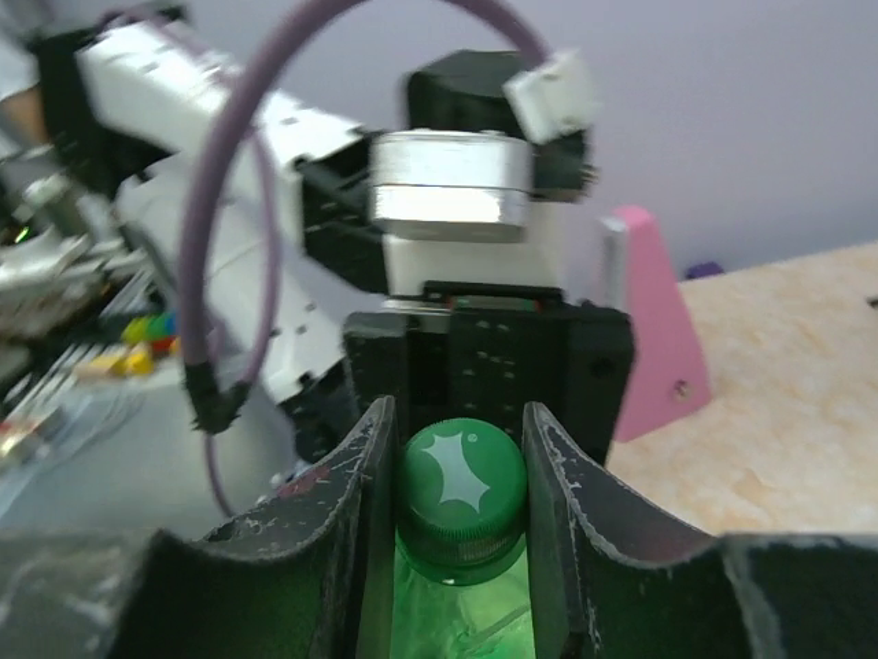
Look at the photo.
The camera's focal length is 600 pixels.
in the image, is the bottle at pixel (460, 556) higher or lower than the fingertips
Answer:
lower
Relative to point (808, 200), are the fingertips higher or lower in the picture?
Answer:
lower
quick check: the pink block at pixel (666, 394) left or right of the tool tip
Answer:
right
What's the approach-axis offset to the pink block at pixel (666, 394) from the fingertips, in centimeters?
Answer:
about 22.5 centimeters
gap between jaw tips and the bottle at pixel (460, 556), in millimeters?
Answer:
about 40 millimeters
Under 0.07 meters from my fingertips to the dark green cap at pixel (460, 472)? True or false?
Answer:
true
